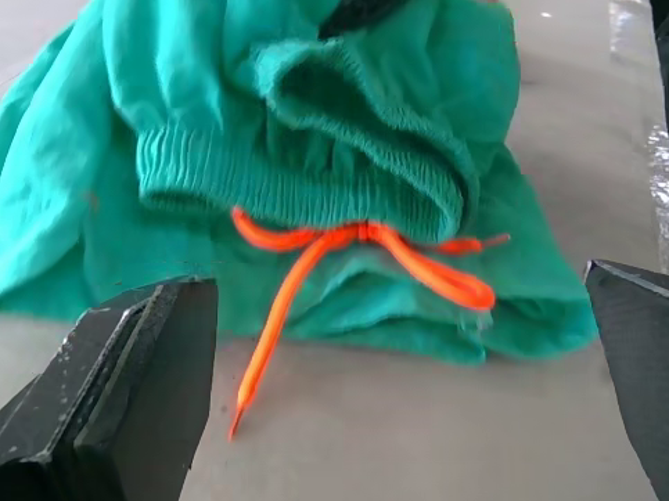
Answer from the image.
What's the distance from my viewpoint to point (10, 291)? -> Roughly 18.6 cm.
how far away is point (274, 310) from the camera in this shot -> Roughly 18.3 cm.
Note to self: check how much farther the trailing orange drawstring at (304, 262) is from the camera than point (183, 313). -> Roughly 11.1 cm.
